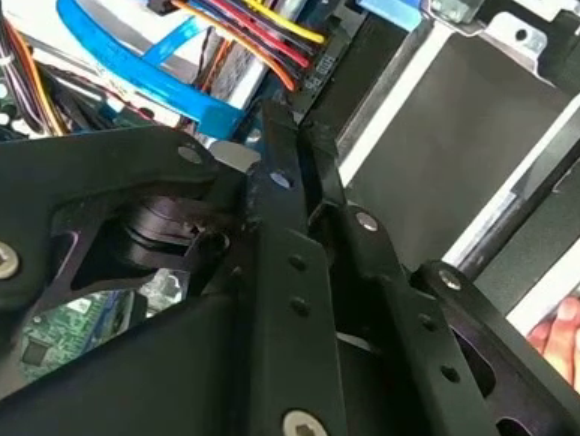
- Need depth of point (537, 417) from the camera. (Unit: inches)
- 3.9 in.
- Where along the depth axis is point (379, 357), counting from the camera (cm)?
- 9.4 cm.
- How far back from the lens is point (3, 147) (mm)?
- 83 mm.
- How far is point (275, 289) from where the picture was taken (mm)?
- 83 mm.
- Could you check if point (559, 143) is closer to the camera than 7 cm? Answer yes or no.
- No.
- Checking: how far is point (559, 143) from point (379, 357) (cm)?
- 10.5 cm.
